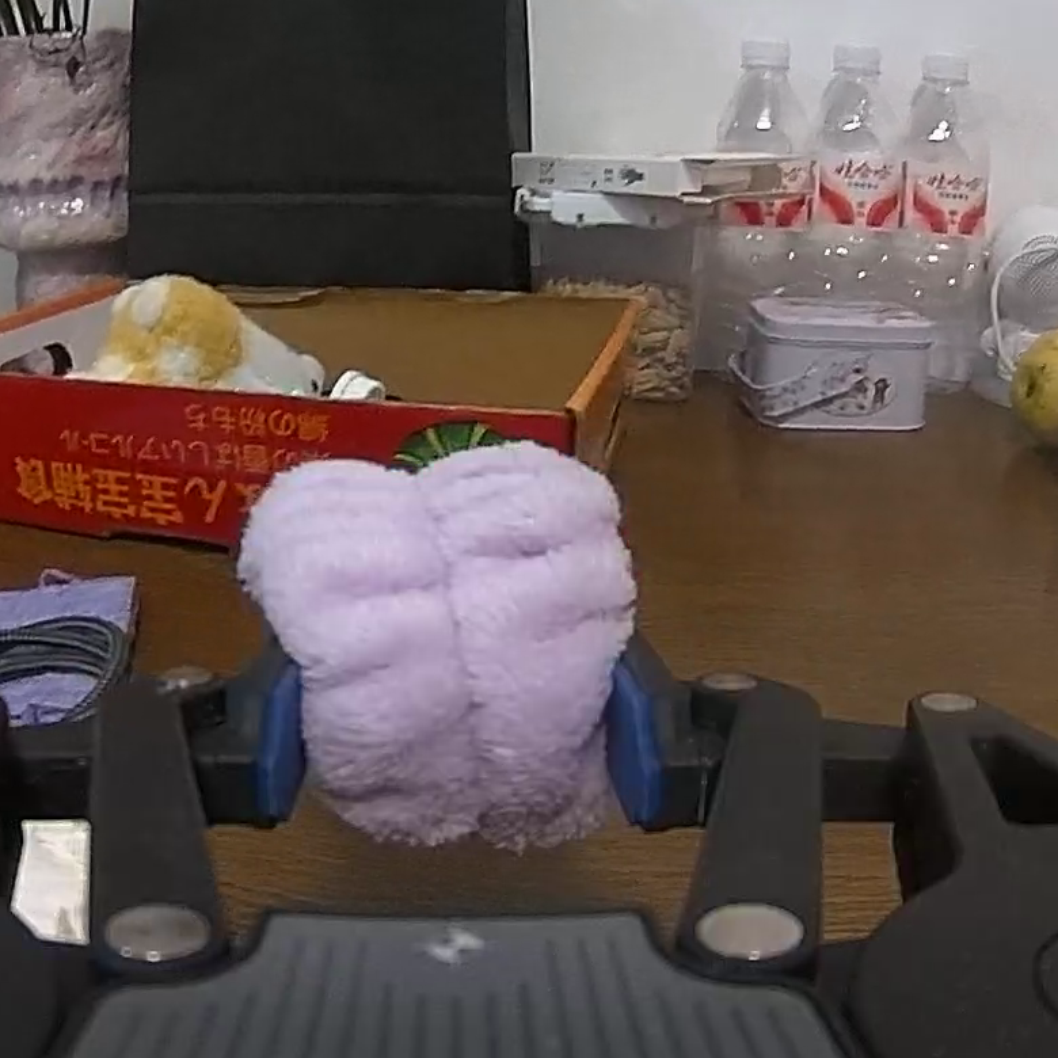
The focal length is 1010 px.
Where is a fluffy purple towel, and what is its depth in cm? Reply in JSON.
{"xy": [452, 609], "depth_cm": 12.2}
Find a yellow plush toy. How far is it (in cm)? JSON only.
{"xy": [172, 328], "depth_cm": 42.2}
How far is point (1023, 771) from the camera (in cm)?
7.6
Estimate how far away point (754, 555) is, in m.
0.390
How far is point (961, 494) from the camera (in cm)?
44.3
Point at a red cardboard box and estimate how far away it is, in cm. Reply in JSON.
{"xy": [83, 457], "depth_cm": 39.4}
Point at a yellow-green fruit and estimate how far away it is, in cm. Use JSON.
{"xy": [1047, 377], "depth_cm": 48.1}
